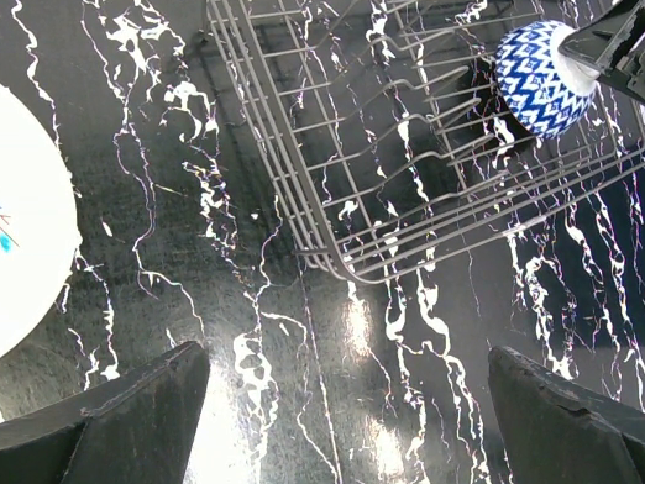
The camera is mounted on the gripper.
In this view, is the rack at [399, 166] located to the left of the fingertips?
No
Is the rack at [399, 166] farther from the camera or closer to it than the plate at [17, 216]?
Farther
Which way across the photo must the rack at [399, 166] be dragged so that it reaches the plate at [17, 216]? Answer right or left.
Left
